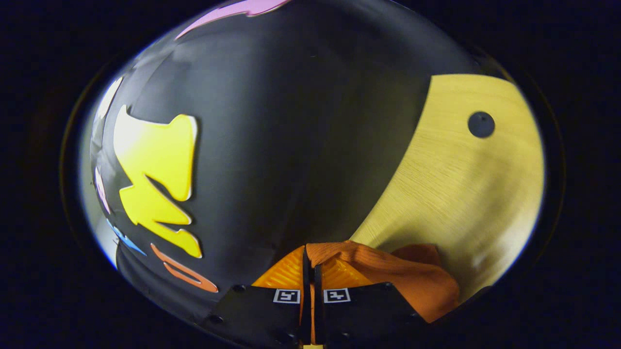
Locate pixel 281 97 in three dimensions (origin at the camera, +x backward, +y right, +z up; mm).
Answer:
(-164, -37, 113)

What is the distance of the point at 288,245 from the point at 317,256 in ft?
0.708

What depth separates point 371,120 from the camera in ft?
0.692

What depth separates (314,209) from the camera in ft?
0.870

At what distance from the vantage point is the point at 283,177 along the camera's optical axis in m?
0.218

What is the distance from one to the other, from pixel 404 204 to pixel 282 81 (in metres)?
0.326

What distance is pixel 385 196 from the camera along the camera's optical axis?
324 mm

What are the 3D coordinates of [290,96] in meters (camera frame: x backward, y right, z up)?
(-0.167, -0.025, 0.115)

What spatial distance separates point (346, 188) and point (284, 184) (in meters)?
0.107

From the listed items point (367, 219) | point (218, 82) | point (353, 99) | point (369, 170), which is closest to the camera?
point (218, 82)

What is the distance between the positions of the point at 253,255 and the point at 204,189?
20.6 cm

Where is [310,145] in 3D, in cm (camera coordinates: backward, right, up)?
(-20.4, -0.2, 5.0)

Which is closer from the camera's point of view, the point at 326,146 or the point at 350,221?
the point at 326,146

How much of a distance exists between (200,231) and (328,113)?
329 millimetres

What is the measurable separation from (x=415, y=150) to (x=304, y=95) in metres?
0.255

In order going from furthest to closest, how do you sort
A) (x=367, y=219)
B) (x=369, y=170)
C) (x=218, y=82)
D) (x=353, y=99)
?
(x=367, y=219) > (x=369, y=170) > (x=353, y=99) > (x=218, y=82)

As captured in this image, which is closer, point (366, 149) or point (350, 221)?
point (366, 149)

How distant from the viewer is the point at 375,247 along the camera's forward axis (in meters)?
0.305

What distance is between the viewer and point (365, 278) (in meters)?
0.076

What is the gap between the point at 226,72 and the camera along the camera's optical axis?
128mm

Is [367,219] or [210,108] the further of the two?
[367,219]

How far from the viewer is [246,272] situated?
33.2 cm

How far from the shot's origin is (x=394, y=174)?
0.294m
